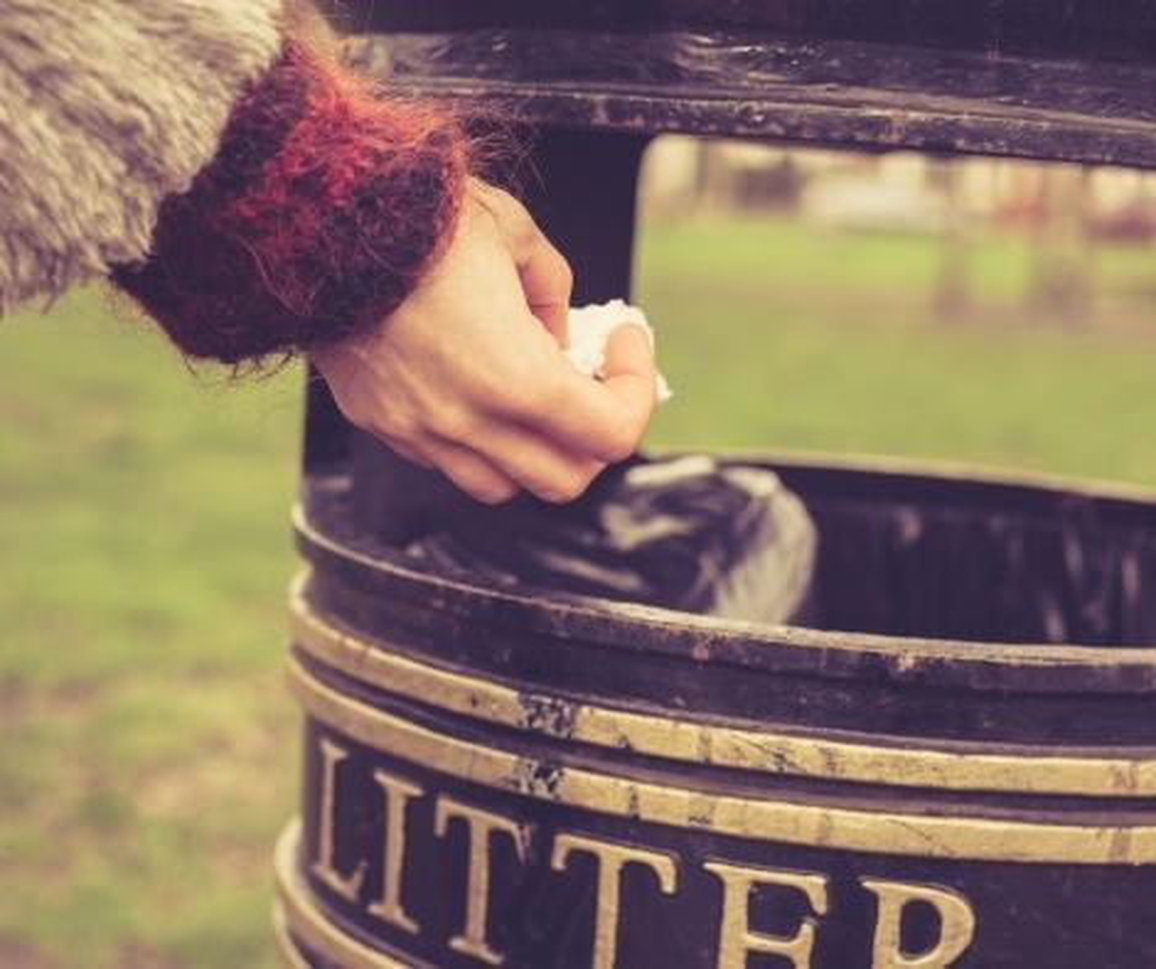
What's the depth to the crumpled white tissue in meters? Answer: 1.013
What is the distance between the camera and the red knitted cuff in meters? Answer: 0.918
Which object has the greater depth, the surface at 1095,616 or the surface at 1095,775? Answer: surface at 1095,616
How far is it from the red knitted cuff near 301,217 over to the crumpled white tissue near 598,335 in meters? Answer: 0.143
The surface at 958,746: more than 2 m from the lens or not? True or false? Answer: False
